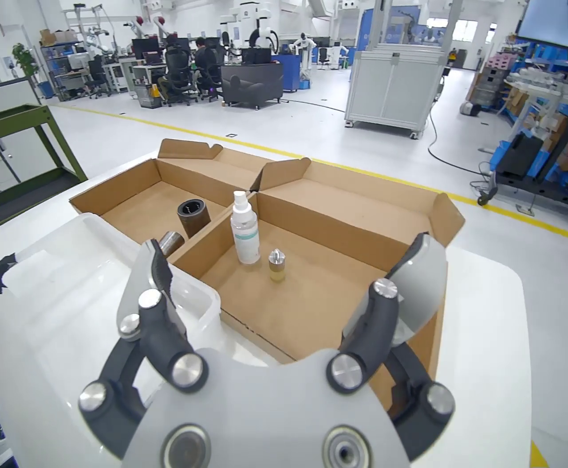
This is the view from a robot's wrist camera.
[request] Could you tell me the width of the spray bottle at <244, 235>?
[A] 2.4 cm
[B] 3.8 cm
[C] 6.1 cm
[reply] B
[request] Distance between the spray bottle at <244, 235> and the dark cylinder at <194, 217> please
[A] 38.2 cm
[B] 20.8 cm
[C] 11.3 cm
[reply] C
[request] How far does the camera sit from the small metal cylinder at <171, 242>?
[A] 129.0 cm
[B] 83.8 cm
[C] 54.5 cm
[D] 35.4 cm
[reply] D
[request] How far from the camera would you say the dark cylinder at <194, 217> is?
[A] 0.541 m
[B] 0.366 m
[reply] B
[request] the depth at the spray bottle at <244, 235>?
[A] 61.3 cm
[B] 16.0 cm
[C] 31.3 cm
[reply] C
